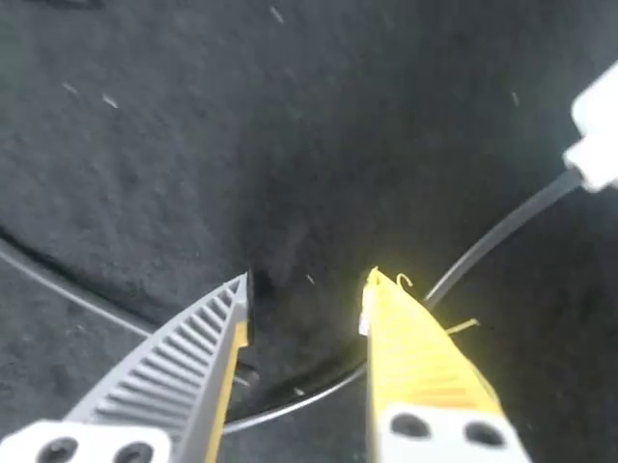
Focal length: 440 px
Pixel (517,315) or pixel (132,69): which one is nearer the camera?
pixel (132,69)
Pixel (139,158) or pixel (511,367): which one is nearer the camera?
pixel (139,158)
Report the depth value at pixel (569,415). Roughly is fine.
about 14 centimeters
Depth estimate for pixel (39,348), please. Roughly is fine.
about 12 centimeters
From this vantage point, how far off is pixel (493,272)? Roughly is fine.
about 12 centimeters
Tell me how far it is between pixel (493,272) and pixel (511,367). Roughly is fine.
about 3 centimeters
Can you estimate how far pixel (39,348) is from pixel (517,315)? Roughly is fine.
about 14 centimeters
